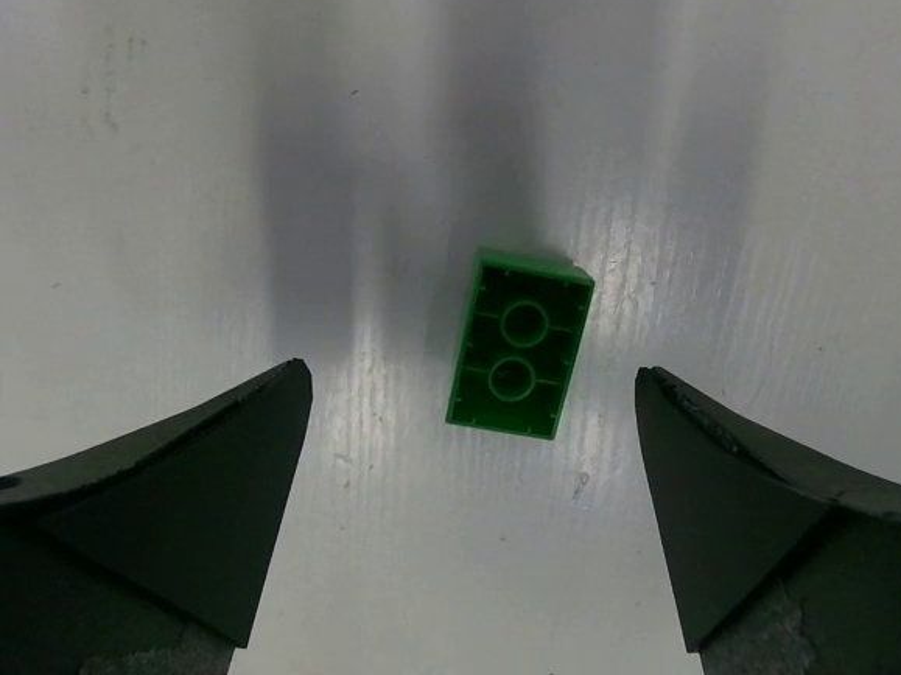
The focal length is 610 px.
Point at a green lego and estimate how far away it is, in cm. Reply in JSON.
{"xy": [522, 342], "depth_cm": 16.5}
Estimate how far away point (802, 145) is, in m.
0.176
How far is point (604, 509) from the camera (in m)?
0.205
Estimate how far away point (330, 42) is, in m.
0.159
